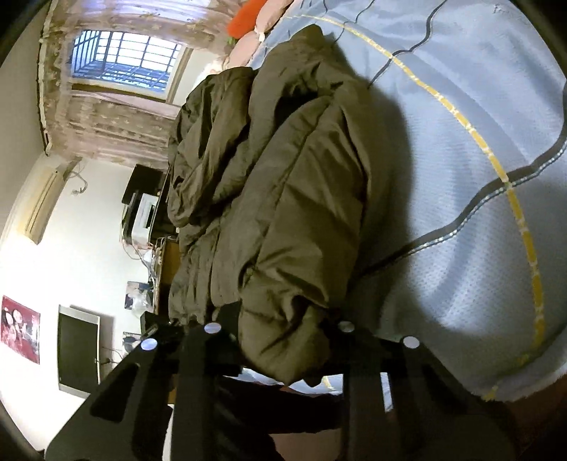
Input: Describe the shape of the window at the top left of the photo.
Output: The window looks roughly rectangular, tilted and warped by the lens.
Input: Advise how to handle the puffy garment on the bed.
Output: Grip it gently and lift slowly to avoid snagging the fabric.
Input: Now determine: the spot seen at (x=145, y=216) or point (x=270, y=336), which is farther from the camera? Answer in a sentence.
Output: Between point (x=270, y=336) and the spot seen at (x=145, y=216), the one that lies farther from the camera is the spot seen at (x=145, y=216).
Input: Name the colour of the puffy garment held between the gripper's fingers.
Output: The puffy garment is a dark olive green.
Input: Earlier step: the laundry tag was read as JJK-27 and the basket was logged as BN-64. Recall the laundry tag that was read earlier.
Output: JJK-27
